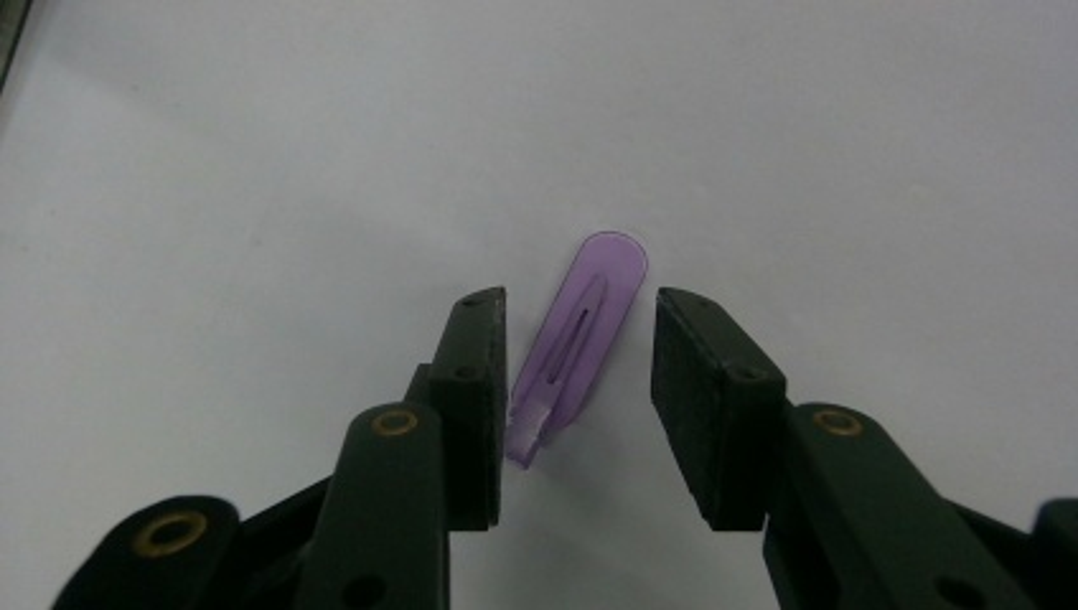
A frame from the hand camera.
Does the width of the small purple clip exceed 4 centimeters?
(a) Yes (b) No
(b)

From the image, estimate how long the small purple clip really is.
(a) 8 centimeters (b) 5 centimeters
(b)

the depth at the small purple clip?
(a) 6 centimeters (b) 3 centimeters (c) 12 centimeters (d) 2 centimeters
(c)

